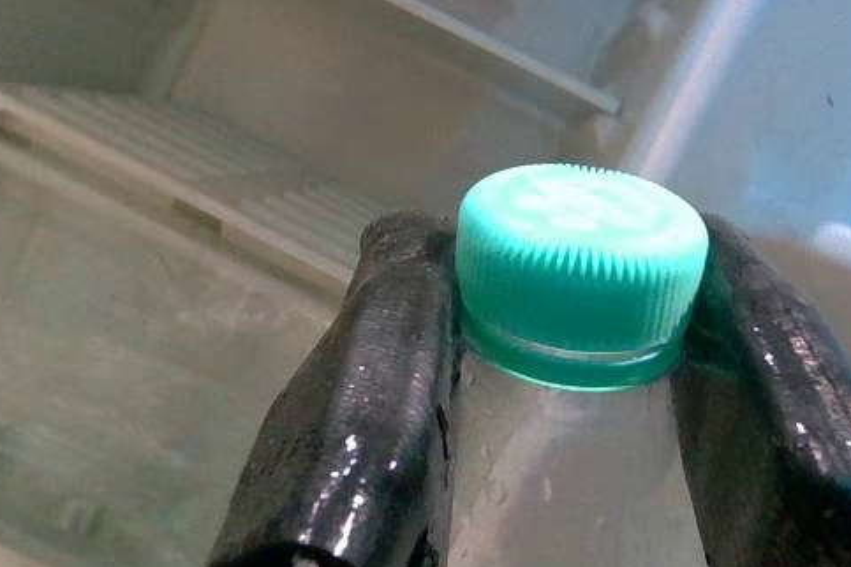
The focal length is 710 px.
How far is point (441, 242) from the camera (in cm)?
8.6
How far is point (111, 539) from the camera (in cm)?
41.4
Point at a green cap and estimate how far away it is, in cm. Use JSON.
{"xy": [580, 263], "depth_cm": 7.2}
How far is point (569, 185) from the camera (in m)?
0.087
